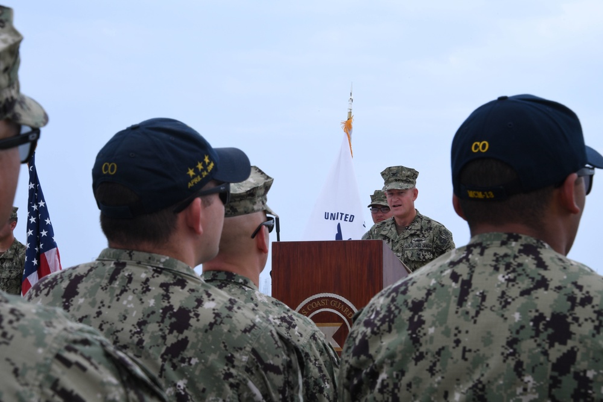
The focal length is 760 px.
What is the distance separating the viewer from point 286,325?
2.69 metres

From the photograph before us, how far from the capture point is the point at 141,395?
1.25 m

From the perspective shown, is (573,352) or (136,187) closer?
(573,352)

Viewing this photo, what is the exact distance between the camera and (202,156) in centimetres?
230

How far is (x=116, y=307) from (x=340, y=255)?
221 cm

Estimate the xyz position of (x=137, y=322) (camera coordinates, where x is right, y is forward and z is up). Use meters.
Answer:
(-0.45, 2.06, -0.33)

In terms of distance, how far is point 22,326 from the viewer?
1.13 metres

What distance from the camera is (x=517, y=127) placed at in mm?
1922

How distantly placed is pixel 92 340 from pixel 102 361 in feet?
0.12

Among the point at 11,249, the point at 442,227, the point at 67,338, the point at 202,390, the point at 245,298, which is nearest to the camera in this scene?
the point at 67,338

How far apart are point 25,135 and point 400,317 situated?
1.05m

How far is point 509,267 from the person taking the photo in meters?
1.85

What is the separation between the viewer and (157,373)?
2.02 metres

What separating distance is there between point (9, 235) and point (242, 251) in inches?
303

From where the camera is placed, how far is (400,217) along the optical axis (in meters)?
8.20

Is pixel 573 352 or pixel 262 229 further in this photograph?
pixel 262 229

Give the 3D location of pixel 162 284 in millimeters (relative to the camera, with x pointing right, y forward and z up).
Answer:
(-388, 2121, -234)

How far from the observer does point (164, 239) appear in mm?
2227

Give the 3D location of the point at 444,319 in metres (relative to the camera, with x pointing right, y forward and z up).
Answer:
(0.35, 1.85, -0.29)

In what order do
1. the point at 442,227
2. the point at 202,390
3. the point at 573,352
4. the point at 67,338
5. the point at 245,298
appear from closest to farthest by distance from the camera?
the point at 67,338
the point at 573,352
the point at 202,390
the point at 245,298
the point at 442,227

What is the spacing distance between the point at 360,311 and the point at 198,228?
1.82ft

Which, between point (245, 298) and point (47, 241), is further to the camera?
point (47, 241)

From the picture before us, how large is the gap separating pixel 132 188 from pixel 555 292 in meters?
1.18
